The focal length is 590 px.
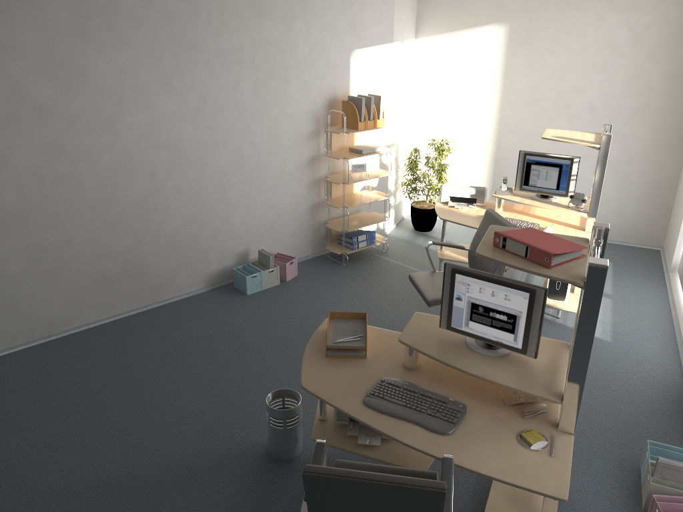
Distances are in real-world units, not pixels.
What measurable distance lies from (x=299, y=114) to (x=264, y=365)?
2520mm

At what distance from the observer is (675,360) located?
456 cm

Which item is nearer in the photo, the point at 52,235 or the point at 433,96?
the point at 52,235

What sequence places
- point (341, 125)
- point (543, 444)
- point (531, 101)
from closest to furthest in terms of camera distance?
1. point (543, 444)
2. point (341, 125)
3. point (531, 101)

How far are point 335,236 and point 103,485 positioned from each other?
3.66m

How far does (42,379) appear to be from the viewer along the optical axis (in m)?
4.27

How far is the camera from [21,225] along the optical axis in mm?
4381

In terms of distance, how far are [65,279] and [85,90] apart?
148 cm

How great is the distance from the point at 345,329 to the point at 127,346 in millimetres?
2192

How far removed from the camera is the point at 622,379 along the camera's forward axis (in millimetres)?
4316

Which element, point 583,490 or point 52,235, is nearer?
point 583,490

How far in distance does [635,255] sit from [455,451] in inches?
190

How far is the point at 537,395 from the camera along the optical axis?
8.77ft

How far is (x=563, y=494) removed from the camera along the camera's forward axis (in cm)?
234

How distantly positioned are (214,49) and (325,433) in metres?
3.30

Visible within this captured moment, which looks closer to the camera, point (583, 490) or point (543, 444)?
point (543, 444)

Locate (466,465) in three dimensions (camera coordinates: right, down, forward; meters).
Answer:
(0.53, 0.88, 2.48)

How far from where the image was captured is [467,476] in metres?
3.42

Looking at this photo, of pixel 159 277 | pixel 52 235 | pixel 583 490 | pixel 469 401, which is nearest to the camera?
pixel 469 401

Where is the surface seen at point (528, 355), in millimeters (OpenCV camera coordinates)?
(910, 485, 2878)

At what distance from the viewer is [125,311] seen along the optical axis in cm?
514

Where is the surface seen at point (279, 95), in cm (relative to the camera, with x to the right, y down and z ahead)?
(-57, -149, 548)

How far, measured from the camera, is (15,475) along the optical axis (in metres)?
3.40
